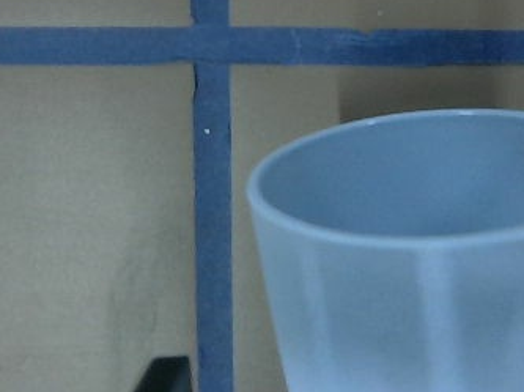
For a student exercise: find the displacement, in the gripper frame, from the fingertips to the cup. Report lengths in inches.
right: 0.2 inches; up: 1.5 inches; back: 1.2 inches
